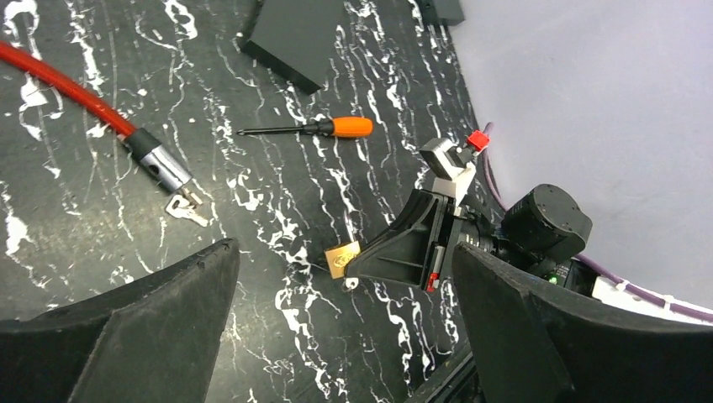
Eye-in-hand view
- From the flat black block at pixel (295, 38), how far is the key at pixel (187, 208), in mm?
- 240 mm
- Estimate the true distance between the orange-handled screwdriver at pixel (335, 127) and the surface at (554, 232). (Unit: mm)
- 272 mm
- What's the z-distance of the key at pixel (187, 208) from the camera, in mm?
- 345 mm
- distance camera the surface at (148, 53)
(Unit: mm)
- 347 mm
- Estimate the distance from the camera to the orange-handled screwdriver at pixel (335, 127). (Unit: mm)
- 461 mm
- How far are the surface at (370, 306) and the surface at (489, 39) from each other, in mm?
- 572 mm
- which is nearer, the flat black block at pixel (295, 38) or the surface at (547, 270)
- the surface at (547, 270)
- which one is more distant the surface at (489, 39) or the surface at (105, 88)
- the surface at (489, 39)
